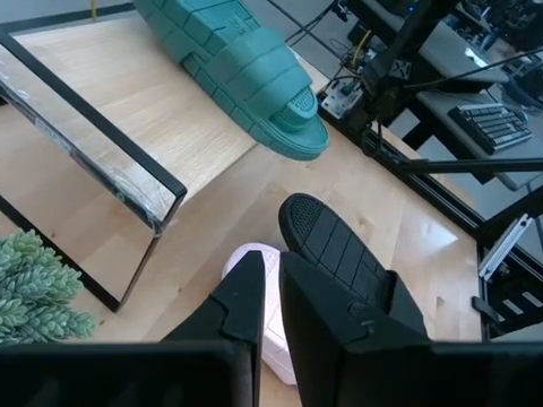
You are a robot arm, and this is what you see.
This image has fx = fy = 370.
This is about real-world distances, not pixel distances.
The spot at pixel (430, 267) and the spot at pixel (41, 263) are 604 millimeters apart.
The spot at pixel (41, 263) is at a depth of 218 millimeters.
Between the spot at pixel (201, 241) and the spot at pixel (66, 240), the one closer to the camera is the spot at pixel (66, 240).
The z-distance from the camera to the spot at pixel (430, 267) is 650 millimeters.
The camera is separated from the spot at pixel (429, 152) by 996 millimeters.
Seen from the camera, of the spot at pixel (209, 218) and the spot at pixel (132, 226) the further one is the spot at pixel (209, 218).
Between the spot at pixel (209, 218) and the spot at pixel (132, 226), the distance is 100 millimeters.
